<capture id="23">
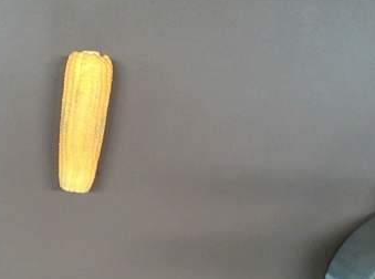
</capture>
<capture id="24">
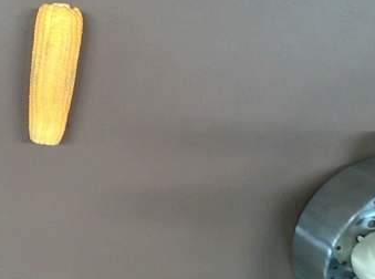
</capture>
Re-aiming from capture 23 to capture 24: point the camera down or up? down
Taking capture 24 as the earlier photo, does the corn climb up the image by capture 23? no
